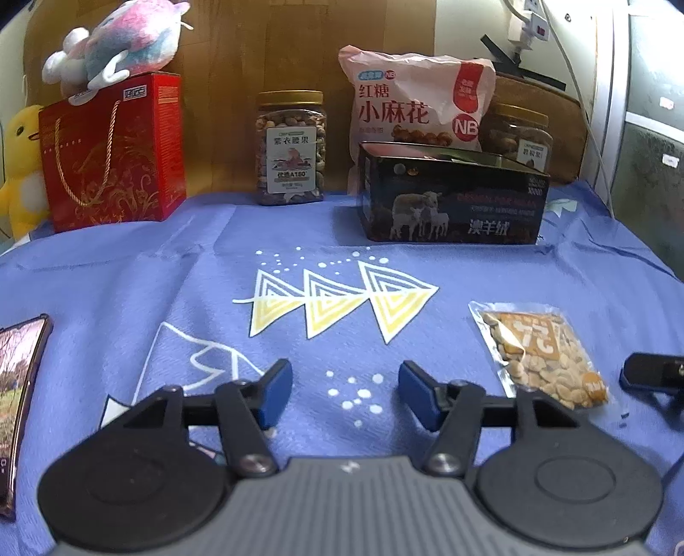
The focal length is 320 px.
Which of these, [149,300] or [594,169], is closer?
[149,300]

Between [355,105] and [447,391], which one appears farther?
[355,105]

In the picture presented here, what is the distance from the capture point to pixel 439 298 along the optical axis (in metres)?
0.223

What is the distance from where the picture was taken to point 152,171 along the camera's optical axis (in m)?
0.314

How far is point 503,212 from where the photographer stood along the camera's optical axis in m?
0.295

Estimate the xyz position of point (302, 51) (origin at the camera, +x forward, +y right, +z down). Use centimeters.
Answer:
(36.3, -6.9, -35.5)

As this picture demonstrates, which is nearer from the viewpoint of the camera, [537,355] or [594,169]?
[537,355]

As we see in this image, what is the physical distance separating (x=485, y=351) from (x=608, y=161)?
24.52 inches

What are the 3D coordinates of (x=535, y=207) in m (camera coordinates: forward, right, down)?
(0.293, 0.199, -0.093)

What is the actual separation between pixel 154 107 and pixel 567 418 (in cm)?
43.5

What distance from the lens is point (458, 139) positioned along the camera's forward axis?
38.8 cm

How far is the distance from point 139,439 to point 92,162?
0.410 metres

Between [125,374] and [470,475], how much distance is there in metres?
0.176

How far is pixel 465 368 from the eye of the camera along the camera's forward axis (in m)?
0.169

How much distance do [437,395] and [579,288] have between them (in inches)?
9.17

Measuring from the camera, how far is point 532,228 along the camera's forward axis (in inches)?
12.14

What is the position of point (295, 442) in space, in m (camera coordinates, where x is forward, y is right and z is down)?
(0.129, -0.024, 0.066)

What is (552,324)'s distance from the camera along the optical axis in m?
0.195

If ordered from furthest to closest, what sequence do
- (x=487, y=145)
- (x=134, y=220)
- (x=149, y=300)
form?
(x=487, y=145), (x=134, y=220), (x=149, y=300)

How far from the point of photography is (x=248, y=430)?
69 millimetres

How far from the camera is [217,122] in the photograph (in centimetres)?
40.1

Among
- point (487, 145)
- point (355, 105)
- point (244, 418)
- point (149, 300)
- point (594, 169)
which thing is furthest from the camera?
point (594, 169)

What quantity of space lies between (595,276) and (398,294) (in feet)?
0.739
